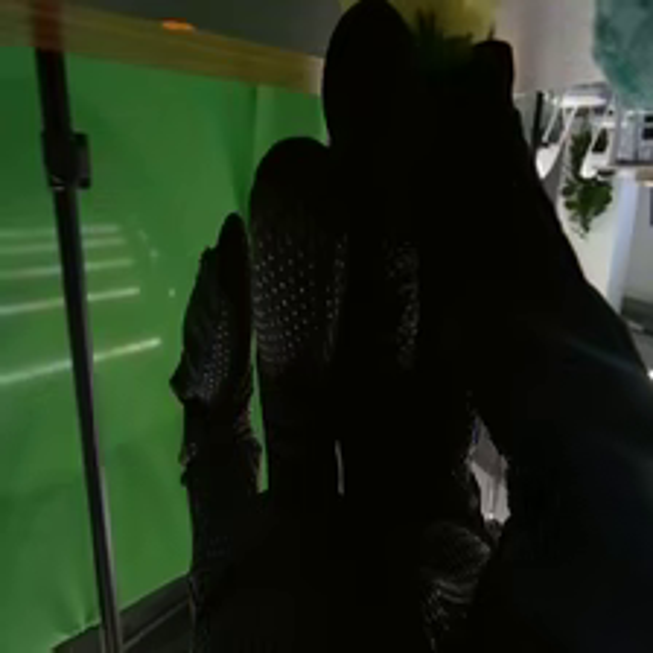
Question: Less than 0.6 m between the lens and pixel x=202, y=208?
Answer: No.

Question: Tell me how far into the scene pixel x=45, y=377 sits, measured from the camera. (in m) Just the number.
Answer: 1.04

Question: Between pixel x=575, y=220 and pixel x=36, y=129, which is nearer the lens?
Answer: pixel x=36, y=129

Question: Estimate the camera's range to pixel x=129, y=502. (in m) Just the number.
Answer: 1.23

